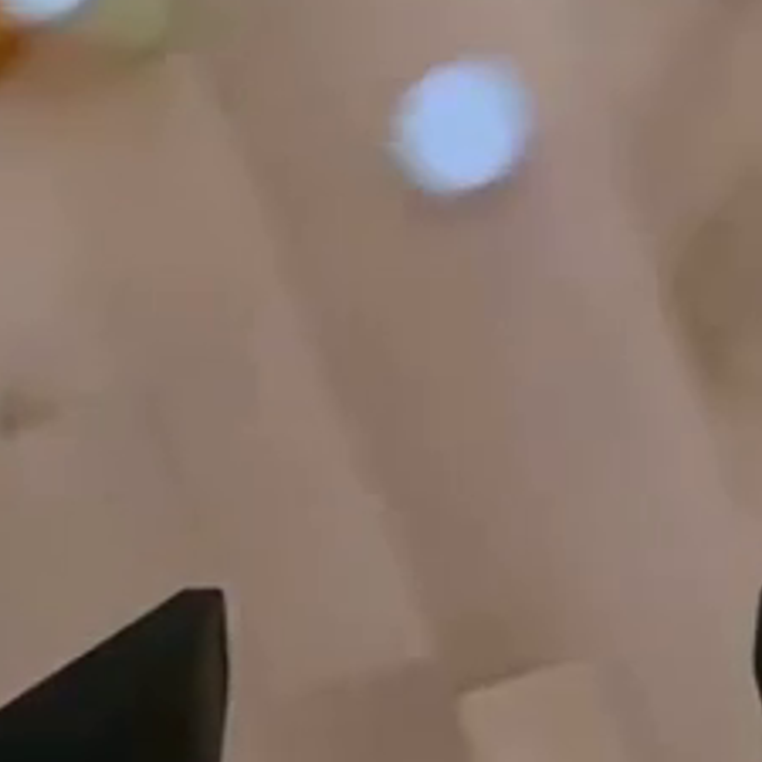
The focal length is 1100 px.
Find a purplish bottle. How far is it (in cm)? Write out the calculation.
Pixel: (462, 123)
Endpoints: (394, 128), (526, 128)
Size in the image = 526 - 394 = 132 px
Physical size ≈ 2.8 cm
Distance from the camera = focal length · physical size / size in the image = 1100 · 2.8 / 132 = 23.3 cm
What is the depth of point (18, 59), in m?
0.297
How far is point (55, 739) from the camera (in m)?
0.072
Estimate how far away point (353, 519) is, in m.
0.308
